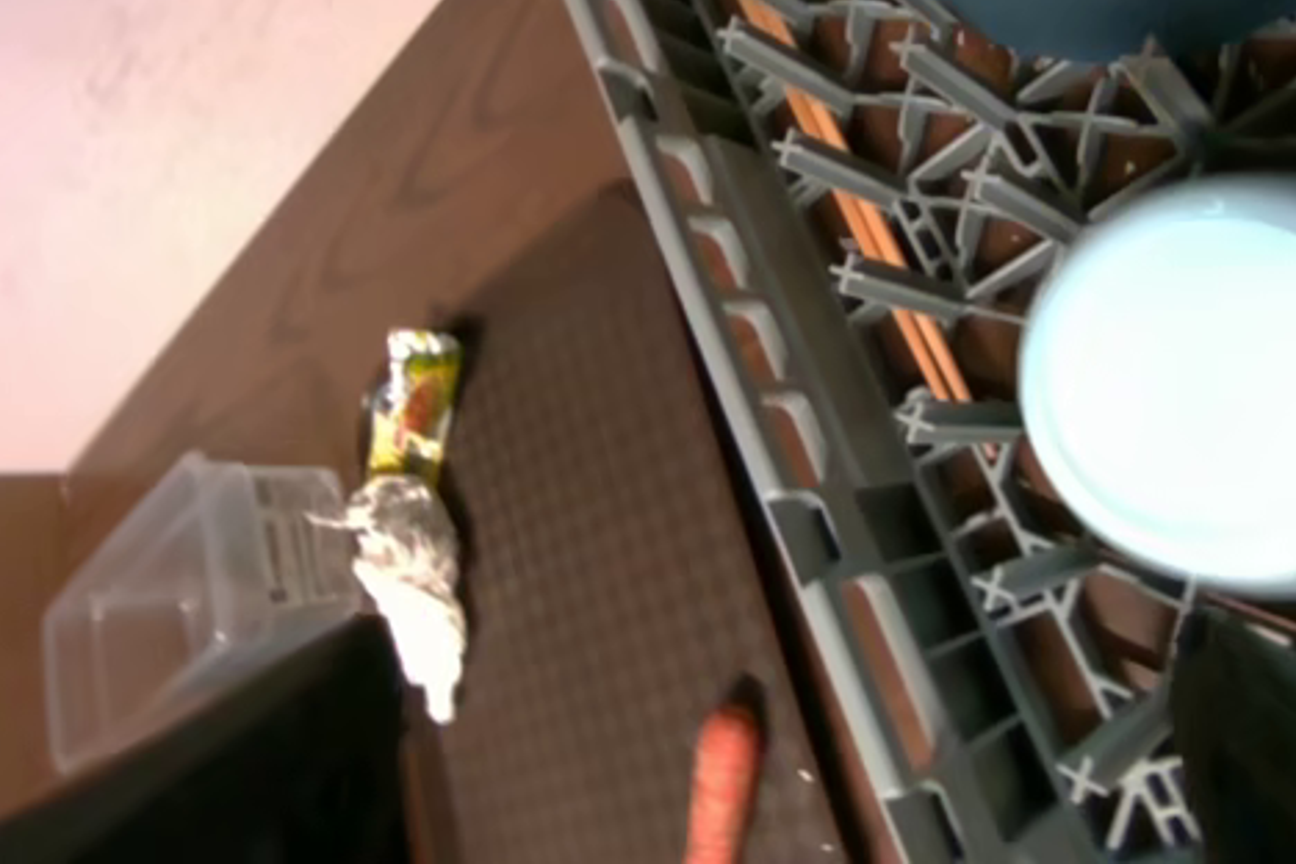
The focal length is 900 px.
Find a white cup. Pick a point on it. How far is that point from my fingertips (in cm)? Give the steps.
Where the fingertips would meet: at (765, 691), depth ≈ 9.5 cm
White cup: at (1269, 364), depth ≈ 21.3 cm
Ahead = object depth - fingertip depth = 21.3 - 9.5 = 11.8 cm
Right of the fingertips ≈ 12.0 cm
Down from the fingertips ≈ -3.4 cm
Total distance = √(ahead² + right² + down²) = √(11.8² + 12.0² + (-3.4)²) = 17.2 cm
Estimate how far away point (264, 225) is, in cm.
74.4
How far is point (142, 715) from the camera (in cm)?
70.8
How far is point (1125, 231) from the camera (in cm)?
23.5
